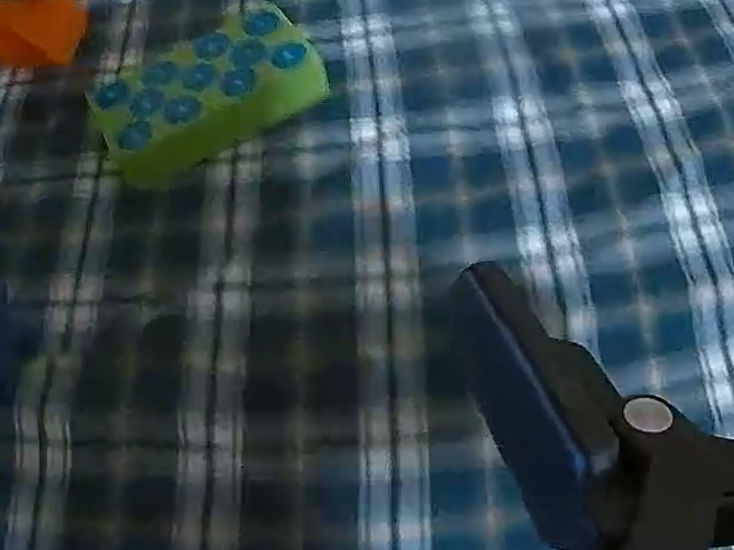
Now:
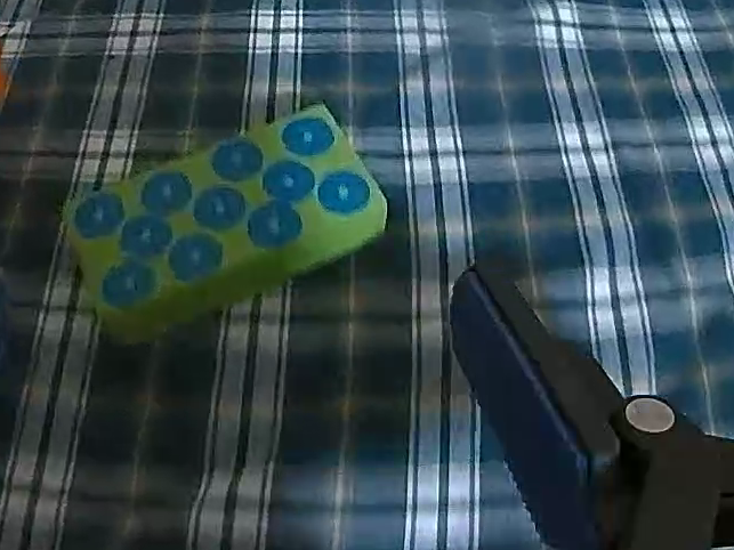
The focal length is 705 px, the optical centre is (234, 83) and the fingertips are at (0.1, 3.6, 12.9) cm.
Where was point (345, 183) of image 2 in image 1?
[289, 49]
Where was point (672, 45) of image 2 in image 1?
out of view
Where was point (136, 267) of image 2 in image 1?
[140, 123]
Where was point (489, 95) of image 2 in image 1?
out of view
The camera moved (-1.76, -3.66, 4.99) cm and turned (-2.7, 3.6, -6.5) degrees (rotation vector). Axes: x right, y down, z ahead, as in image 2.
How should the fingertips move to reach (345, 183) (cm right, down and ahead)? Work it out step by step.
Same point in image 1: (289, 49)
Lens distortion: small
Without the rotation = (289, 49) rotated by (2.7, -3.6, 6.5) degrees = (250, 20)
Shift in y = 20 - 183 = -163 px
Pixels from centre = 20 - 83 = -63 px
Depth = (focal length * move down - pixels from centre * move ahead) / shift = (705 * (-3.66) - (-63) * 4.99) / (-163) = (-2580.3 - (-314.37)) / (-163) = -2265.93 / (-163) = 13.9 cm
Right of the camera = (x - centre x) * depth / focal length = (345 - 234) * 13.9 / 705 = 2.2 cm
Down from the camera = (y - centre y) * depth / focal length = (183 - 83) * 13.9 / 705 = 2.0 cm
From the fingertips = (right, down, depth) - fingertips = (2.2, 2.0, 13.9) - (0.1, 3.6, 12.9) = (2.1, -1.6, 1.0) cm
Between the fingers? maybe
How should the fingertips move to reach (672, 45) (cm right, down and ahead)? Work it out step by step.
Same point in image 1: out of view, so can't triangulate
Depth: about 16.9 cm
Right of the camera: about 12.2 cm
Down from the camera: about -1.1 cm
From the fingertips = (right, down, depth) - fingertips = (12.2, -1.1, 16.9) - (0.1, 3.6, 12.9) = (12.1, -4.7, 4.0) cm
Between the fingers? no
